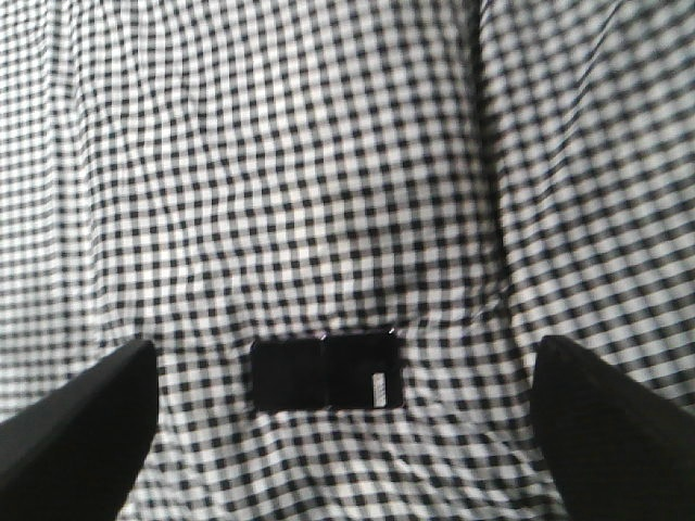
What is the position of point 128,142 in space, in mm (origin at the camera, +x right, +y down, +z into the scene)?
(-255, -117, 626)

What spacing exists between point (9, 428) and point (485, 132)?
0.544 m

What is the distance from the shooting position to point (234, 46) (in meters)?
0.597

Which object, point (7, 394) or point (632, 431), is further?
point (7, 394)

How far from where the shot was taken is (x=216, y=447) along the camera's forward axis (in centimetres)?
53.5

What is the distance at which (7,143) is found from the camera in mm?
785

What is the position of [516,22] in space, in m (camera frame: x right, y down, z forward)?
(0.175, -0.232, 0.568)

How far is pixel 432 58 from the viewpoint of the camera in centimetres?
53.0

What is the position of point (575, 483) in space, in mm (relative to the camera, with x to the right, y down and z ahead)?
(44, 46, 105)

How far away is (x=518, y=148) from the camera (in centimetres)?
55.9

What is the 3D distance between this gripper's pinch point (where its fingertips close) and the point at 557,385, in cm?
4.3

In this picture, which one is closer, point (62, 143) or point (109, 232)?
point (109, 232)

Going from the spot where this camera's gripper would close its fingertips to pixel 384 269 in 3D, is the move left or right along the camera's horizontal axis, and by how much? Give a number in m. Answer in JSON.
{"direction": "right", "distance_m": 0.034}

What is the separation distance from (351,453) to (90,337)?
397 mm

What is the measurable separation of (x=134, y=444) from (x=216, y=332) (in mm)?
477

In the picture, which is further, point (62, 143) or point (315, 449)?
point (62, 143)

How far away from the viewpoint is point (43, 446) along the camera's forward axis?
75mm

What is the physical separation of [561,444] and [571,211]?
1.494ft

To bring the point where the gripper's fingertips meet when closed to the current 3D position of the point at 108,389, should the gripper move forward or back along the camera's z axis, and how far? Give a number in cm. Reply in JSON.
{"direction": "back", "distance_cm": 2.6}

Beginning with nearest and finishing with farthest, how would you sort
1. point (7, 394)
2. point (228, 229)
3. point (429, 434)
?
point (429, 434), point (228, 229), point (7, 394)

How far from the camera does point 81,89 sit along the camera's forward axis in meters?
0.667

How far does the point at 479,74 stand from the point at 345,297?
275mm

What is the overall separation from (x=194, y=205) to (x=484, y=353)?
33.6 cm

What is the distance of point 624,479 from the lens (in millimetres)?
87

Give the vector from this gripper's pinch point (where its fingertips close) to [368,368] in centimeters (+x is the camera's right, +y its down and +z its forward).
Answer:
(1.9, 9.4, 41.2)

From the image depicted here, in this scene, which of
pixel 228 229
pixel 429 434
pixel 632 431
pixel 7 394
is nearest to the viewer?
pixel 632 431

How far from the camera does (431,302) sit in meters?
0.507
